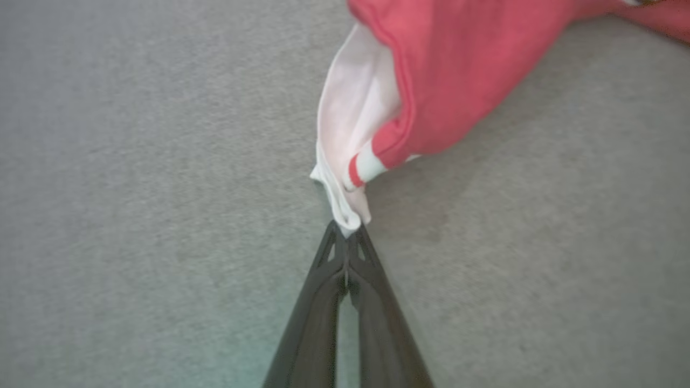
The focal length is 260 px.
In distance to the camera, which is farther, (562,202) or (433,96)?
(562,202)

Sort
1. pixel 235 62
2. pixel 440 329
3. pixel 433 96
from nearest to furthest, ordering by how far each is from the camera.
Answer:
pixel 433 96, pixel 440 329, pixel 235 62

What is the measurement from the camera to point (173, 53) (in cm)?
13.1

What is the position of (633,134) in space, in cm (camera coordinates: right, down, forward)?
(13.6, -3.4, 11.7)

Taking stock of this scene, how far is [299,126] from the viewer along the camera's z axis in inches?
4.68

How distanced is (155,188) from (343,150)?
86 millimetres

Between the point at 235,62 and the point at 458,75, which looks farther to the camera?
the point at 235,62

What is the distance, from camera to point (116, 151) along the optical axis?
11.9 cm

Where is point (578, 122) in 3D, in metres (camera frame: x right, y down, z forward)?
(0.108, -0.039, 0.118)

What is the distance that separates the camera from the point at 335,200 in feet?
0.315

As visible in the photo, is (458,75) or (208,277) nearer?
(458,75)

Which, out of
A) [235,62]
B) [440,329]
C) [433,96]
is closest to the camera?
[433,96]

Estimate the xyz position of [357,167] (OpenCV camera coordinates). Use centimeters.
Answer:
(0.4, -1.3, 8.7)

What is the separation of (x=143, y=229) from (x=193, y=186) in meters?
0.028

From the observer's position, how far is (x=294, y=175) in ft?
0.374

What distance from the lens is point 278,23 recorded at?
13.2cm

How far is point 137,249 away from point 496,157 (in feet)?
0.523

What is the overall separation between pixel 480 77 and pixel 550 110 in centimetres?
5.6

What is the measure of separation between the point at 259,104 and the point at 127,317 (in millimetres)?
106

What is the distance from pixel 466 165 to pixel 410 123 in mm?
52

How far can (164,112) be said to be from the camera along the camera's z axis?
123 millimetres

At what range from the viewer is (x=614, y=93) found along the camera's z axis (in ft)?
0.397

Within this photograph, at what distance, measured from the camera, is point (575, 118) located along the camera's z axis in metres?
0.118
